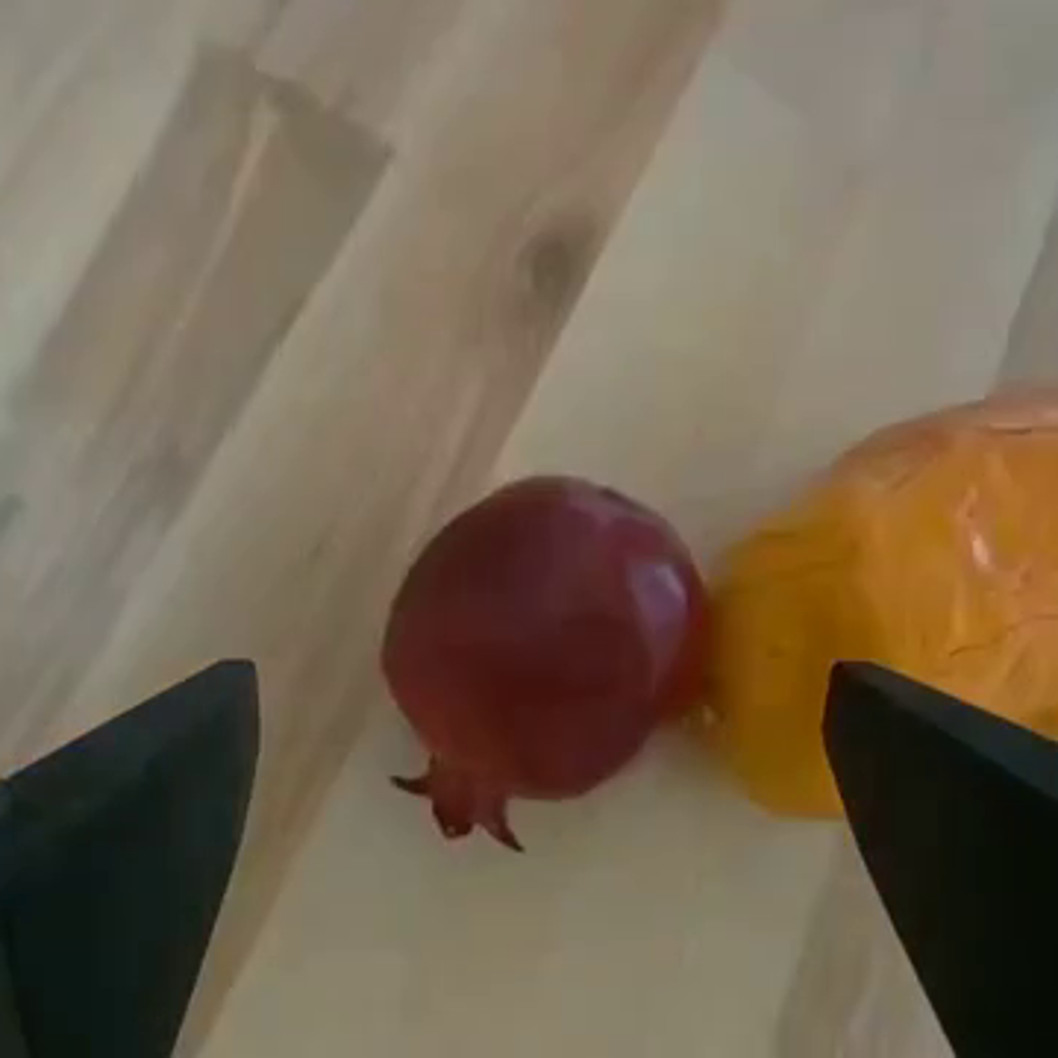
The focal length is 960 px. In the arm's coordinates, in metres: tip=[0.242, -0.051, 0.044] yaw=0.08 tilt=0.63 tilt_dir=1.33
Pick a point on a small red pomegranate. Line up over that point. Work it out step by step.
Small red pomegranate: at (542, 648)
Spot straight below the gripper: (520, 715)
Error right in the picture ~ 0.003 m
Error up in the picture ~ 0.009 m
Picture right, in the arm's axes = (cos(yaw), sin(yaw)) = (cos(0.08), sin(0.08)) = (0.997, 0.080)
Picture up, in the arm's axes = (-sin(yaw), cos(yaw)) = (-0.080, 0.997)
Move = error right * picture right + error up * picture up = 0.003 * (0.997, 0.080) + 0.009 * (-0.080, 0.997) = (0.002, 0.009) m
Target = tip + move = (0.242, -0.051) + (0.002, 0.009) = (0.244, -0.042) m
Length of the move = sqrt(0.002**2 + 0.009**2) = 0.009 m
Lined up before moving (within 0.02 m)? 0.009 < 0.02, so yes
